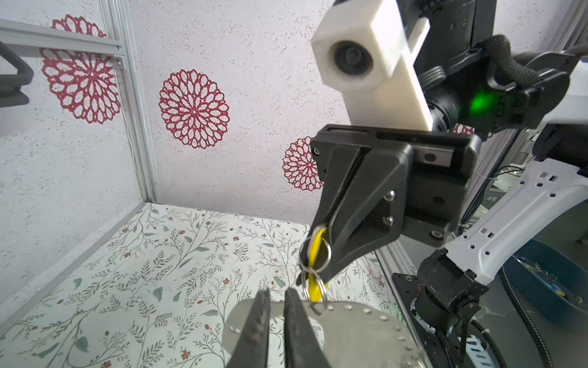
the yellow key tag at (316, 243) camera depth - 11.3cm
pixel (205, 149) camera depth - 65.6cm
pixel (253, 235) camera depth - 58.6cm
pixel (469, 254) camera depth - 34.2cm
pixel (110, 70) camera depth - 53.7cm
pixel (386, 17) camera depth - 8.2cm
